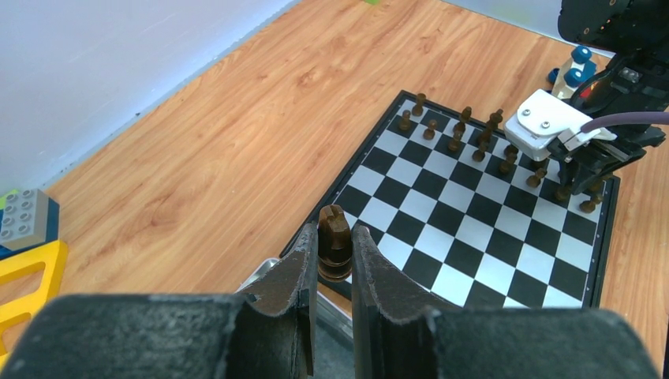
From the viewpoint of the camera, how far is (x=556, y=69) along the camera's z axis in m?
0.566

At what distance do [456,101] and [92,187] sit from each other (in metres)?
0.536

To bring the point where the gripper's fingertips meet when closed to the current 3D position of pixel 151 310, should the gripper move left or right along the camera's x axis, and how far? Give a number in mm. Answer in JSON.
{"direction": "left", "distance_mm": 18}

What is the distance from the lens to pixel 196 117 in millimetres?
511

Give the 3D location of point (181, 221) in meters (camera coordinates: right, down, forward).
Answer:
(-0.195, 0.035, 0.417)

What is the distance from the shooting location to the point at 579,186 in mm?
378

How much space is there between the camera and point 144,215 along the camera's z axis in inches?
16.50

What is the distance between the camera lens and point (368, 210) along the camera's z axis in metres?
0.407

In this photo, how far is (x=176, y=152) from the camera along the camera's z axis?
0.474 meters

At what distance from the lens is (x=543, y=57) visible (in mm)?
611

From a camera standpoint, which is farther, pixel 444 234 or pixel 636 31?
pixel 444 234

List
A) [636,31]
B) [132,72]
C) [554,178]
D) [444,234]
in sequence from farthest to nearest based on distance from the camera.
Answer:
1. [132,72]
2. [554,178]
3. [444,234]
4. [636,31]

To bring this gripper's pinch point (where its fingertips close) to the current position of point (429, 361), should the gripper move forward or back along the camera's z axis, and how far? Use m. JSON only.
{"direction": "back", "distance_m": 0.111}

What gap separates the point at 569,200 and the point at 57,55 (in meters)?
0.645

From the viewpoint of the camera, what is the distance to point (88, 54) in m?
0.430

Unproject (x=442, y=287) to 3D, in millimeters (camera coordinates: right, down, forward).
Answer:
(108, 99, 359)

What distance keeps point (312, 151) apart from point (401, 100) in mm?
156

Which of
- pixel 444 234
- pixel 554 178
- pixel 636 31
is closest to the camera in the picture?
pixel 636 31

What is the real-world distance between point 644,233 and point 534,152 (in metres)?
0.268

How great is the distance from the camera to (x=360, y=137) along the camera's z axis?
1.626 ft

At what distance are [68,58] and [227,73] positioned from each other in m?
0.213

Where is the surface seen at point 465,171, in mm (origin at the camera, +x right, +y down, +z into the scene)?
(162, -27, 441)

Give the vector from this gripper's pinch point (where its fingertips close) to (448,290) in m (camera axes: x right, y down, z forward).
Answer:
(0.114, 0.085, 0.206)

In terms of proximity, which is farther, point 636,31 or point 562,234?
point 562,234

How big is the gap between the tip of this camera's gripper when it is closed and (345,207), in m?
0.260

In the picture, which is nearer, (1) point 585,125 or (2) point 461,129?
(1) point 585,125

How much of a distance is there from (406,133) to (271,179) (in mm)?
195
